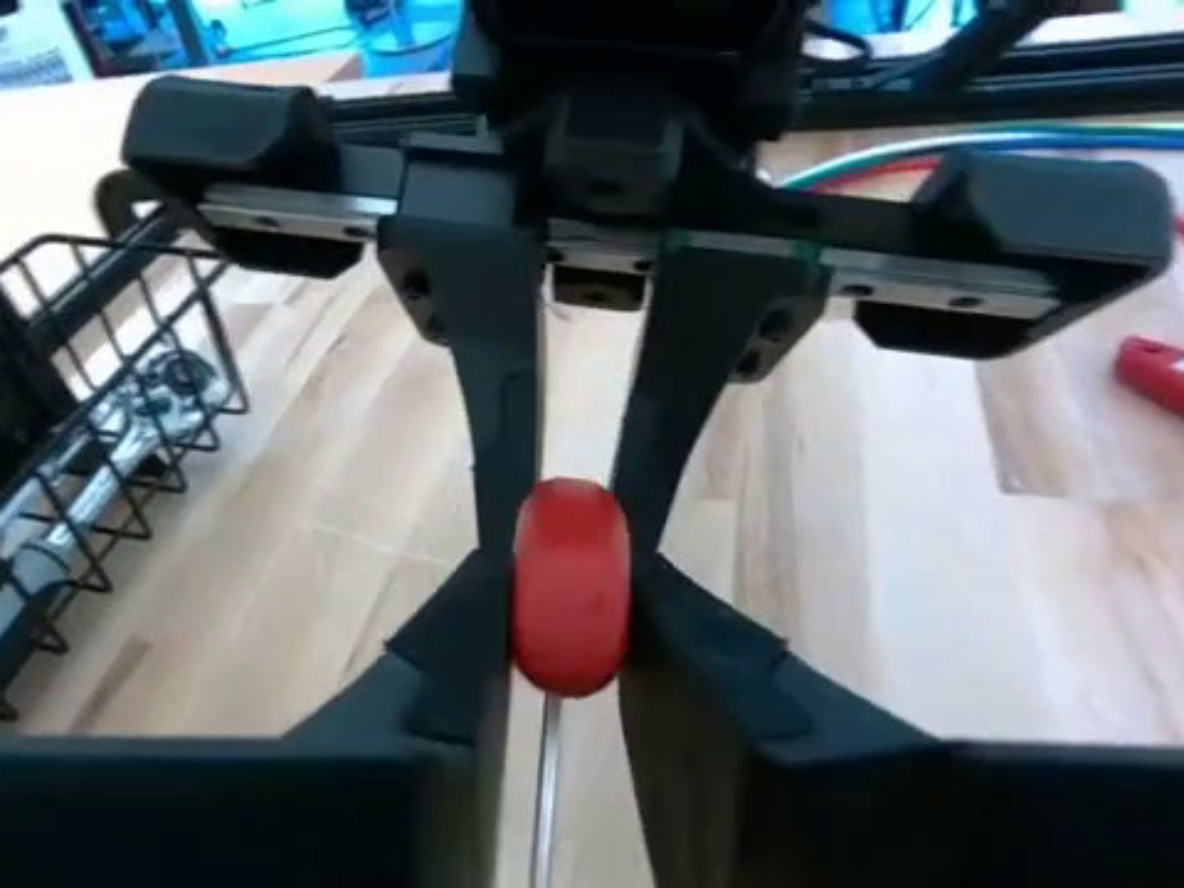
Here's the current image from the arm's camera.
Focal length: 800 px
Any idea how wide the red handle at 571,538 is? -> 13 mm
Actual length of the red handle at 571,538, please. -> 26 mm
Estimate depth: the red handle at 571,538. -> 93 mm
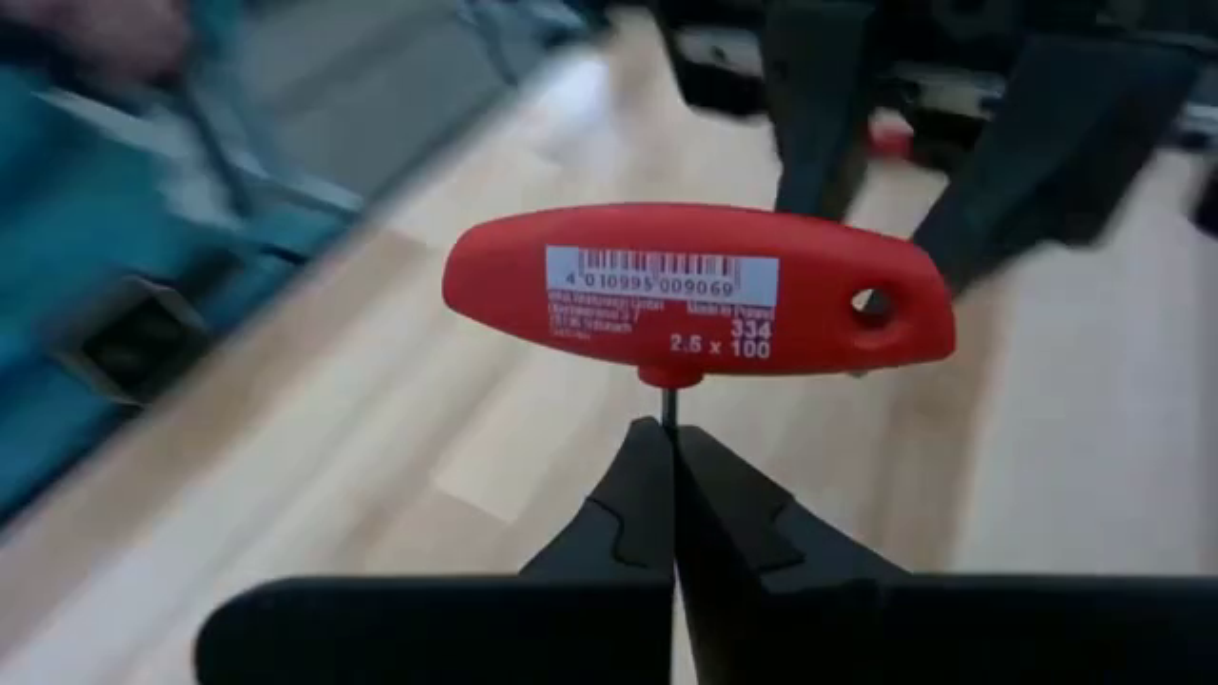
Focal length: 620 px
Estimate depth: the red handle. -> 87 mm
